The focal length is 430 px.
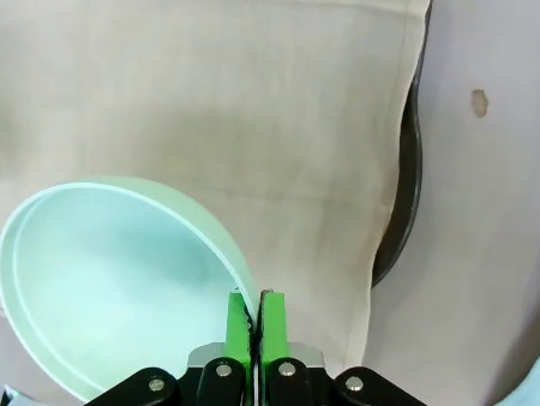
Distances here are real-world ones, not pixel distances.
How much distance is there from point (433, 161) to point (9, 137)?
290 millimetres

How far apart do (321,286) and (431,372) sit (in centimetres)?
11.5

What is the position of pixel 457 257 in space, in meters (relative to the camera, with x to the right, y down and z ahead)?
(0.119, 0.034, 0.258)

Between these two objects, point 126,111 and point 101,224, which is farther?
point 126,111

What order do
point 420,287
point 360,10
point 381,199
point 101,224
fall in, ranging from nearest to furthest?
point 101,224, point 360,10, point 381,199, point 420,287

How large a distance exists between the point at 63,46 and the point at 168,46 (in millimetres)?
77

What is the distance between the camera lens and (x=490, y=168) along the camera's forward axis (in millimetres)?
237

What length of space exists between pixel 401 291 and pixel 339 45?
0.517 feet

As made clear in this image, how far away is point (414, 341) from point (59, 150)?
27.9cm

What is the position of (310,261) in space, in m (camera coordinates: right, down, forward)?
(0.025, 0.036, 0.267)

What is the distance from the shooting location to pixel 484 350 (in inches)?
10.88

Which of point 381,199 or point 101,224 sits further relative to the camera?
point 381,199

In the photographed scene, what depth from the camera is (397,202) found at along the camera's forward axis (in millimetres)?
222

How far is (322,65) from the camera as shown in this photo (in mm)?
228

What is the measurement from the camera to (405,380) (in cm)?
29.6

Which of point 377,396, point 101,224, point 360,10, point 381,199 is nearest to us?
point 377,396

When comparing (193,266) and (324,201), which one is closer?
(193,266)

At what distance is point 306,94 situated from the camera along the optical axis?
9.23 inches

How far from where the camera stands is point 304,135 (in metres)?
0.242

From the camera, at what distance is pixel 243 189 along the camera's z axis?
258 millimetres

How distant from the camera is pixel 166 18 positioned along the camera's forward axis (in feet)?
0.771

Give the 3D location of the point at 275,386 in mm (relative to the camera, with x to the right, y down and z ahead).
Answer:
(2, 44, 98)

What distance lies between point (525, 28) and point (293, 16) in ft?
0.439
